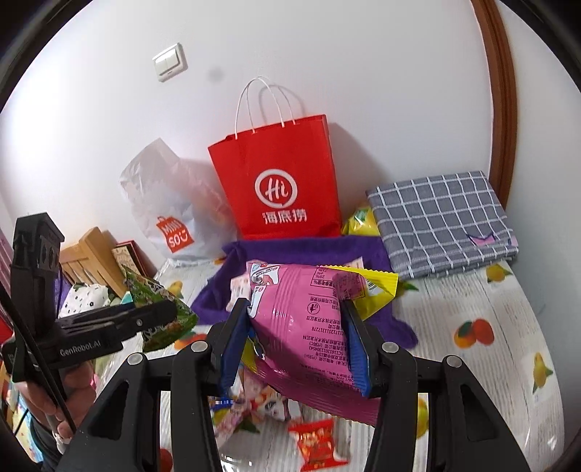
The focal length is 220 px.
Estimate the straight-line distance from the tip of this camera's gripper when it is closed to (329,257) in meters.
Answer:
0.338

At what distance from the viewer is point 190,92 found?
39.7 cm

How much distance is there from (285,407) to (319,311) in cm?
19.9

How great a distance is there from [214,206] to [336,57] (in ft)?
1.416

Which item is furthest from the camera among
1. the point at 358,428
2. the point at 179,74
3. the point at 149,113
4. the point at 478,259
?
the point at 149,113

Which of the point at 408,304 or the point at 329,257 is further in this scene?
the point at 329,257

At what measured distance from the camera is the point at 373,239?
429 mm

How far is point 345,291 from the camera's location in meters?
0.121

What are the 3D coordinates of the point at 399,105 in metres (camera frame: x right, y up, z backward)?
(0.228, 0.311, -0.378)

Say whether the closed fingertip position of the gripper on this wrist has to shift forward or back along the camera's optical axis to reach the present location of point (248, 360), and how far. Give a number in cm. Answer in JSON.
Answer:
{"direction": "back", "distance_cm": 1.8}

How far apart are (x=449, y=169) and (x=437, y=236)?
210 mm

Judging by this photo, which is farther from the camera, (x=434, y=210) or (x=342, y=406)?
(x=434, y=210)

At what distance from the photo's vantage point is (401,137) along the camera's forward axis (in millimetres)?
425

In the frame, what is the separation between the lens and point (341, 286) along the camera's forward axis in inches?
4.66

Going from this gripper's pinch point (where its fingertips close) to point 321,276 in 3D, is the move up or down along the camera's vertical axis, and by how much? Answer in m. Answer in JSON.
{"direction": "up", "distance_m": 0.022}

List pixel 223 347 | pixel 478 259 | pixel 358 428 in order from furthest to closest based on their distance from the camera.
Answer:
1. pixel 478 259
2. pixel 358 428
3. pixel 223 347

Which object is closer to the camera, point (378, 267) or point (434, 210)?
point (378, 267)

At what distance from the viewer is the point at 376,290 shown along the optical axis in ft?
0.442

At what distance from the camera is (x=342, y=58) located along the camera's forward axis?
1.089ft

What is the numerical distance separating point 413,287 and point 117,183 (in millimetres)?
906

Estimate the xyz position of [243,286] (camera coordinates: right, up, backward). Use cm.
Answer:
(-9.8, -7.3, -40.7)

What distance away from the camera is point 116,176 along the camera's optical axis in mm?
555

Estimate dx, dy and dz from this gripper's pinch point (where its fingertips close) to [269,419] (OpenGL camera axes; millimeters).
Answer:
(-35, -194, -104)

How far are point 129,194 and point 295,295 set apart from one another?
1.599 ft

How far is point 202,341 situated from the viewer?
7.7cm

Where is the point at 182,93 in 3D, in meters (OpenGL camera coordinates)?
(-0.275, 0.375, -0.396)

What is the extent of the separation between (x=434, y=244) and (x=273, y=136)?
362 millimetres
